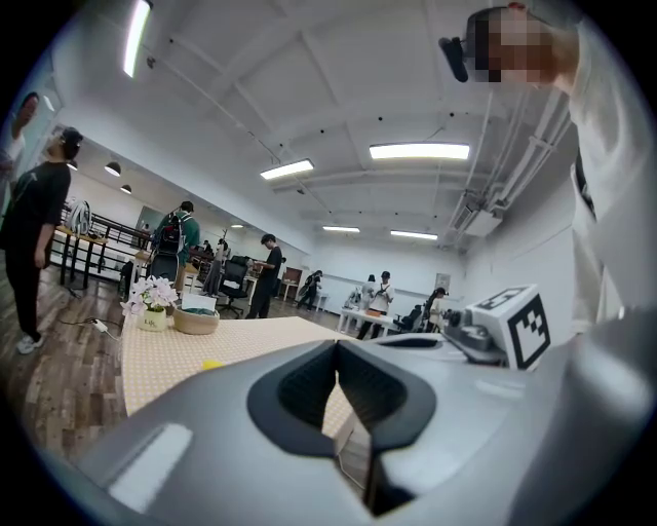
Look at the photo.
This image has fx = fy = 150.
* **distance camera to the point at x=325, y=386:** 86 mm.
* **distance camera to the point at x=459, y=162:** 1992 mm.
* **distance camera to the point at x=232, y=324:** 763 mm.
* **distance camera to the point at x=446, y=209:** 3193 mm.
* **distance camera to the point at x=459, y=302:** 3975 mm.
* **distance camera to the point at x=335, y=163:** 3044 mm.
